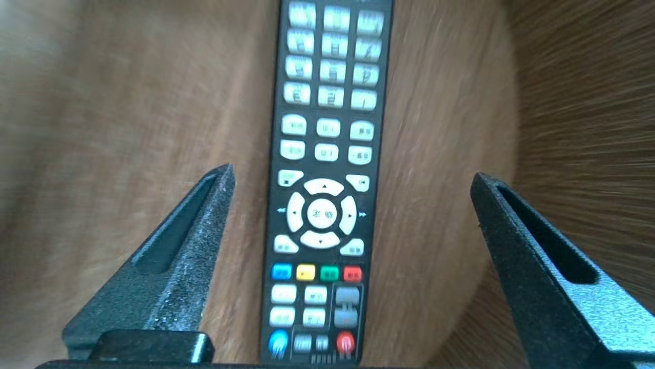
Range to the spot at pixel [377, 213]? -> That's 16.6 centimetres.
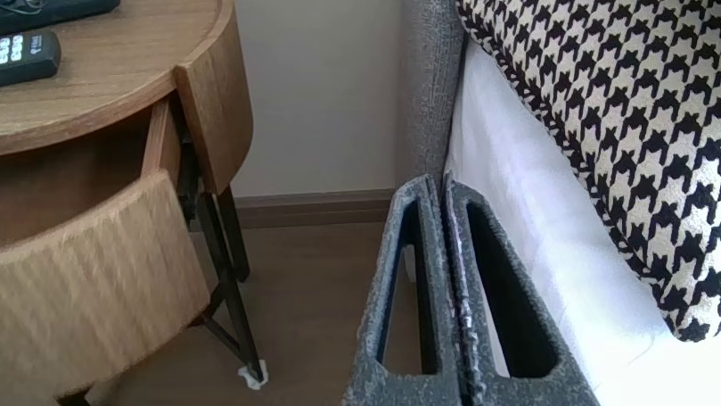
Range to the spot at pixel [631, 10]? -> That's 33.4 centimetres.
